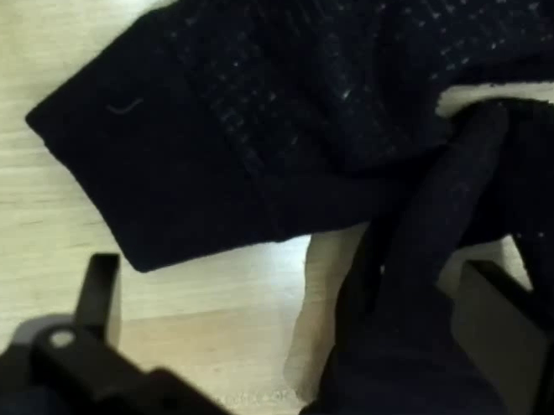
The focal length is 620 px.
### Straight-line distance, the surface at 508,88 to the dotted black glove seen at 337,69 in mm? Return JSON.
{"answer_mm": 69}

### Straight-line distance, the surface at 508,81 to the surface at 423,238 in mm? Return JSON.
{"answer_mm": 58}

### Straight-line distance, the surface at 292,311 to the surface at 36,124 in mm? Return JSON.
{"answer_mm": 123}

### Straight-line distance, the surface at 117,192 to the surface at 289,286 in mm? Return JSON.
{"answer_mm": 79}

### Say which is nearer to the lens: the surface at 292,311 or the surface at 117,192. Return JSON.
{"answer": "surface at 117,192"}

